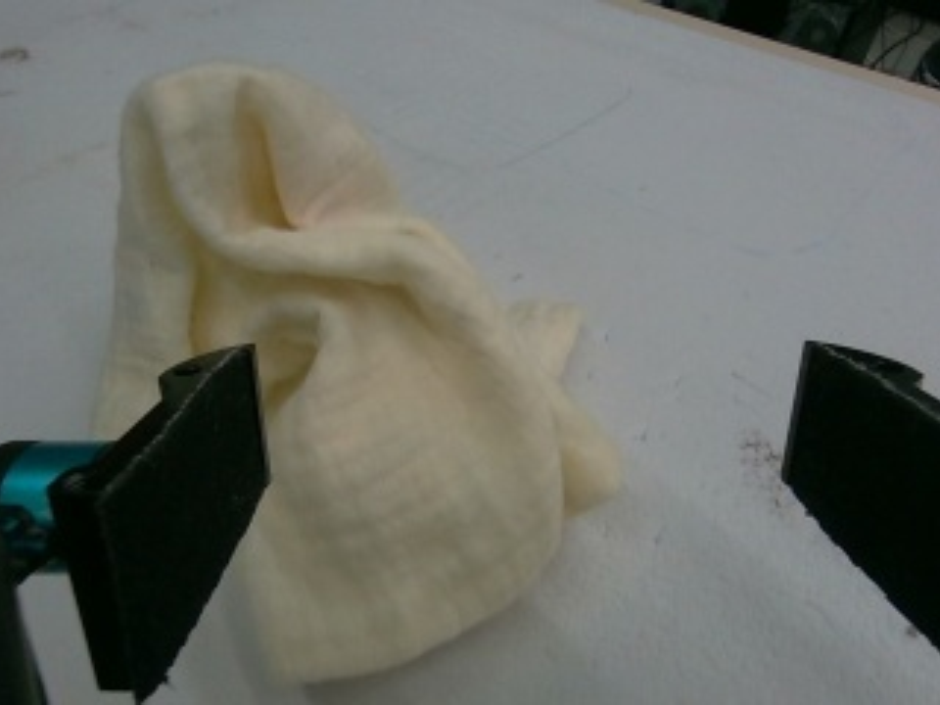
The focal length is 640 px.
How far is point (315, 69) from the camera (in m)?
0.366
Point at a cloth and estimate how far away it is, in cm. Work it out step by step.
Position in the image: (439, 453)
Edge pixels: (130, 99), (509, 600)
Span in pixels = √((509 - 130)² + (600 - 99)²) = 628 px
Real span ≈ 13.8 cm
Depth = focal length × real span / span in pixels = 640 × 13.8 / 628 = 14.1 cm
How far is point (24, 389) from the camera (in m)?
0.200
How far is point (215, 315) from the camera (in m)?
0.149
